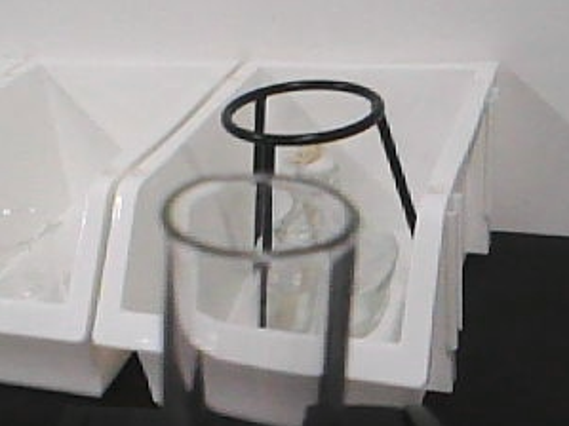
How far is the point at [46, 115] from where the picture was taken? Roughly is fine.
64 cm

is the point at [417, 400] more distant from the lens than the point at [510, 137]
no

From this vantage point, how far off is the point at [229, 63]? Roughly is fine.
61 cm

The point at [429, 198] closer than 80 cm to the lens?
yes

From the camera, how far is the point at [370, 402]? Roughly is fine.
42 cm

Please report the distance between the lens and the point at [56, 309]. Roughly is fine.
44 cm

